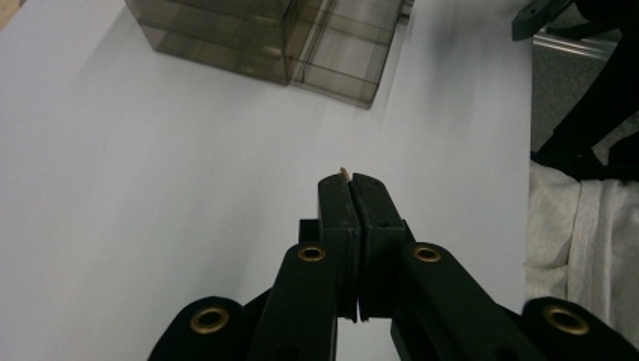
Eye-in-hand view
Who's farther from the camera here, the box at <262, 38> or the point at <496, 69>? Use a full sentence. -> Comparing how far the box at <262, 38> and the point at <496, 69> are from the camera, the farther is the point at <496, 69>.
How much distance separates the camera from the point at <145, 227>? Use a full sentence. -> The depth of the point at <145, 227> is 24.8 cm.
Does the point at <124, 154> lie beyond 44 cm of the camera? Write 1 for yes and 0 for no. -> 0
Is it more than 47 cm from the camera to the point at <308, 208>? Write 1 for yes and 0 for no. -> 0
